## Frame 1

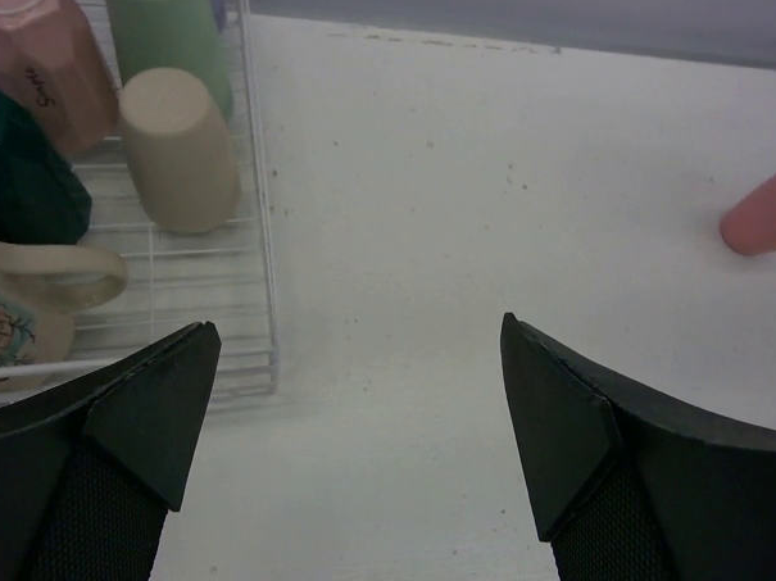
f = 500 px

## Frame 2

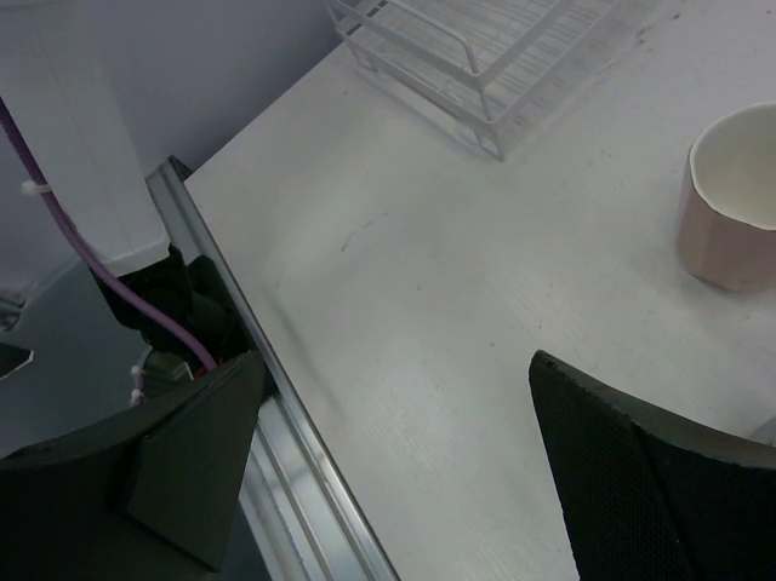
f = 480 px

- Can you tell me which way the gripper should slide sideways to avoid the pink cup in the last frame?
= left
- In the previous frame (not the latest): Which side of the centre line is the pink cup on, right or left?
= left
